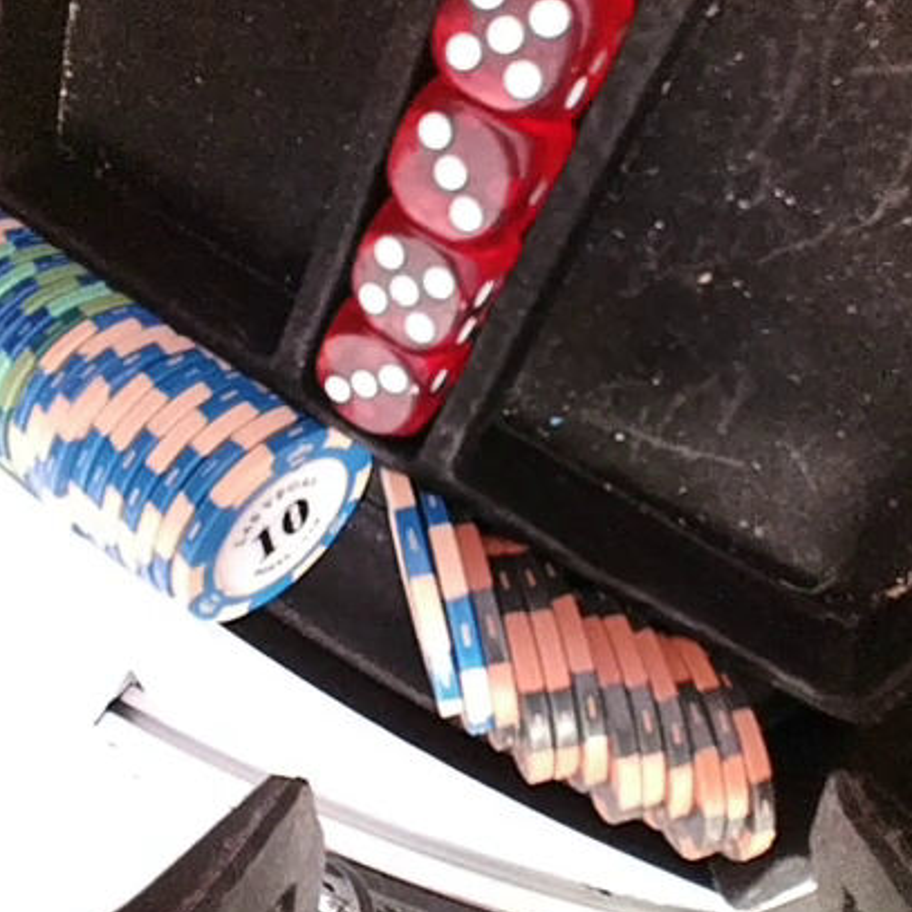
Which way, and how far, should the hand shift sideways to be centered on the red die at (x=529, y=28) (cm)? Digits only. Positive means right.

-0.4

How far past the fingertips, in the pointing direction, is the red die at (x=529, y=28) (cm)? Digits only.

1.4

